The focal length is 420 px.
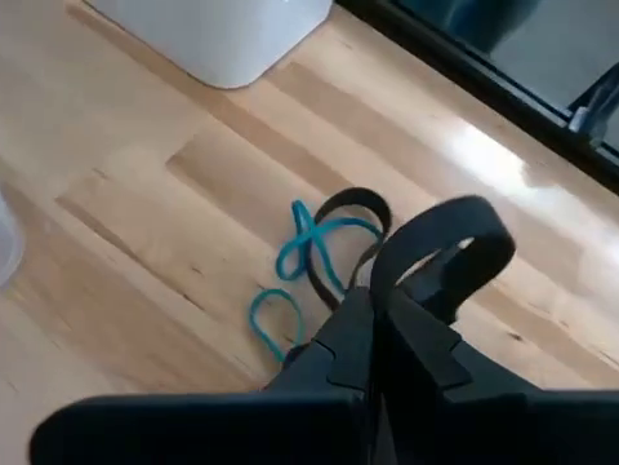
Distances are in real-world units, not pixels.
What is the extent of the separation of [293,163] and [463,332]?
0.437 ft

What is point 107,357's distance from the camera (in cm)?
18.4

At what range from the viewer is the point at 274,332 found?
0.200 meters

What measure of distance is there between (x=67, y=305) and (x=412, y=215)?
18.0 centimetres

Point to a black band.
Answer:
(448, 252)

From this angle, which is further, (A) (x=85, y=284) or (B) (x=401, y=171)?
(B) (x=401, y=171)

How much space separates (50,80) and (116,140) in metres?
0.052

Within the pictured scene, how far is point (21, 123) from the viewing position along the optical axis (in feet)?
0.735

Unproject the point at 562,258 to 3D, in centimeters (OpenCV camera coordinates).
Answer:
(15.9, 1.7, 25.0)

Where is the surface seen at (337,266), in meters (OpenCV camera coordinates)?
(0.015, 0.018, 0.221)

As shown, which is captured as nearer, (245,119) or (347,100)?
(245,119)

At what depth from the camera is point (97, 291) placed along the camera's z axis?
195 mm

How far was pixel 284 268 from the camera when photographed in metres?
0.215

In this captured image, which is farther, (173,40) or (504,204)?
(504,204)

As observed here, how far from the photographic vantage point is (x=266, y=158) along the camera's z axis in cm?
24.2

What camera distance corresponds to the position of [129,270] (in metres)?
0.202

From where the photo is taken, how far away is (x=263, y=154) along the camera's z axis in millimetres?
243

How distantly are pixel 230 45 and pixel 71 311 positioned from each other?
0.493 ft
